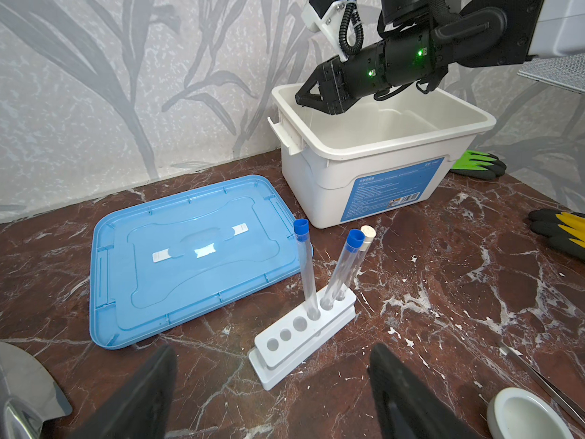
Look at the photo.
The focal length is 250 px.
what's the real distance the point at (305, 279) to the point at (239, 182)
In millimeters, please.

~310 mm

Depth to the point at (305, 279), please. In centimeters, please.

~28.5 cm

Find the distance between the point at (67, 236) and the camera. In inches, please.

~16.1 in

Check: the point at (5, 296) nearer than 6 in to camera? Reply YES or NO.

NO

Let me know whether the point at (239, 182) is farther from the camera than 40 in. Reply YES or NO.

NO

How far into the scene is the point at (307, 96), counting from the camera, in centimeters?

~41.3 cm

